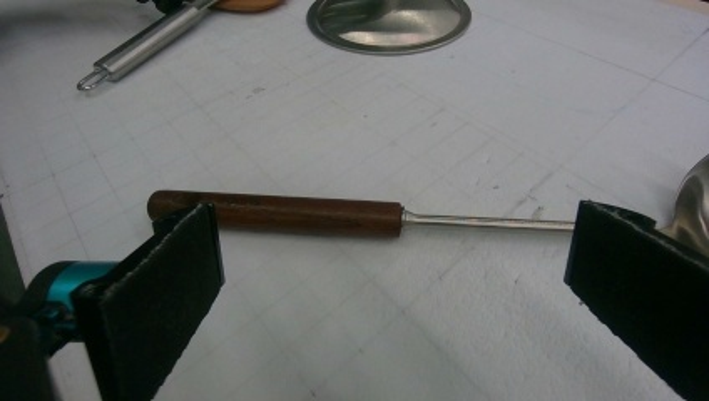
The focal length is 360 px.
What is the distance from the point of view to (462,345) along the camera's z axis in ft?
0.474

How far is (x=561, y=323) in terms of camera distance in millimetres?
148

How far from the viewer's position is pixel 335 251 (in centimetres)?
17.4

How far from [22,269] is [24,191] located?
5.9cm

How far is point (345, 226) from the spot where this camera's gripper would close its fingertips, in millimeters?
60

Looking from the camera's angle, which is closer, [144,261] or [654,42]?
[144,261]

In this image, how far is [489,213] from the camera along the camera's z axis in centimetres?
18.5

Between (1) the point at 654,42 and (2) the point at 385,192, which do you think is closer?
(2) the point at 385,192

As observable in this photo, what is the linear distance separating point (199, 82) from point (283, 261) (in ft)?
0.572

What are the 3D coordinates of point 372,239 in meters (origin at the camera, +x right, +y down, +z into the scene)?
(0.008, 0.020, 0.178)

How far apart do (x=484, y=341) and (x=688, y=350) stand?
8.7 centimetres

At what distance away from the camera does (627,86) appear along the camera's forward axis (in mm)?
249

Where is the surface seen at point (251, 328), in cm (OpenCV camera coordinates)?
(-4.3, 5.4, 15.2)

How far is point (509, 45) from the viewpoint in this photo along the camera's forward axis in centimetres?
28.9

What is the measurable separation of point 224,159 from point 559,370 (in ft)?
0.644

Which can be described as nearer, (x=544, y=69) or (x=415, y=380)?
(x=415, y=380)

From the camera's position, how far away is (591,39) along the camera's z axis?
0.290 meters

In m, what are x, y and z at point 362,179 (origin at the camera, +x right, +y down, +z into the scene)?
(0.004, -0.011, 0.203)

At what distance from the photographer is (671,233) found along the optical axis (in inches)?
6.72

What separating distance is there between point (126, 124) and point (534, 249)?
259 mm

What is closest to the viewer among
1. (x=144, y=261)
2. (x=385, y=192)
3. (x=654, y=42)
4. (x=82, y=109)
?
(x=144, y=261)

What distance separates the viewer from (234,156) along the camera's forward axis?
0.716ft

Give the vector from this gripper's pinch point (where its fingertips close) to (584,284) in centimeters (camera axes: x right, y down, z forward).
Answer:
(4.5, 1.4, -2.7)

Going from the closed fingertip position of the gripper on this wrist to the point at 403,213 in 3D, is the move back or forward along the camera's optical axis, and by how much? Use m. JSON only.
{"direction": "forward", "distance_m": 0.063}

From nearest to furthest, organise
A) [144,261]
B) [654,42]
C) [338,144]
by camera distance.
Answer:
1. [144,261]
2. [338,144]
3. [654,42]

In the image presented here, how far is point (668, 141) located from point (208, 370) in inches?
10.73

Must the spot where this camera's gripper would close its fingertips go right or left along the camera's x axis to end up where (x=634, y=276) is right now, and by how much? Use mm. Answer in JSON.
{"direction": "right", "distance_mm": 47}
